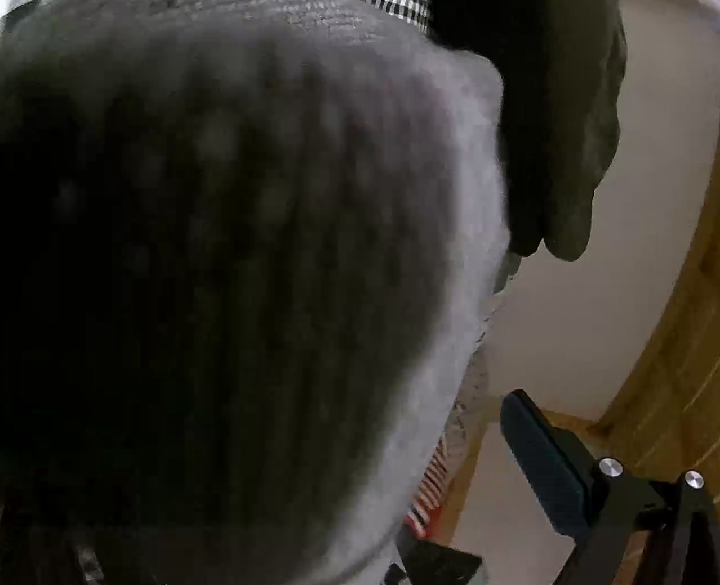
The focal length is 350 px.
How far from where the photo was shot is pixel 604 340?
1.20m

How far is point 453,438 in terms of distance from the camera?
3.928 feet

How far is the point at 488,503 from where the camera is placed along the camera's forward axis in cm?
119.6

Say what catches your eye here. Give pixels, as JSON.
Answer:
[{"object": "sweater", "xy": [208, 264]}, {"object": "dark garment", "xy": [551, 67]}]

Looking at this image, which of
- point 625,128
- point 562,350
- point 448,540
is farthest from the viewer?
point 562,350

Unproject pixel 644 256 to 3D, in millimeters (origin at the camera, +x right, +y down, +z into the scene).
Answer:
(1050, -142, 960)

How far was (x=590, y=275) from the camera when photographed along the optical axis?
1.11 m

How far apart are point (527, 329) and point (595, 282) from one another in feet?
1.23

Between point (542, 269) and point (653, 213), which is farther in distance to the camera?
point (542, 269)

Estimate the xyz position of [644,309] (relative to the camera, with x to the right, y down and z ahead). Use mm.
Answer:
(1137, 59, 1040)

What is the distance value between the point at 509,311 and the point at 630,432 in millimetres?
813

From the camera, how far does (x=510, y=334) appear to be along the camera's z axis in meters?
1.41

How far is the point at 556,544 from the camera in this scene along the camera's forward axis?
97.0cm

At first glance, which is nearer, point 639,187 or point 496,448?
point 639,187

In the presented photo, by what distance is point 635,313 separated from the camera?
1070mm

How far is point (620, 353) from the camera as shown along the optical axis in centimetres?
117.7

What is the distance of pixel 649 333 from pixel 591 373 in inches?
13.44

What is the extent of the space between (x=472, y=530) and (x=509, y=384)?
73.6 centimetres
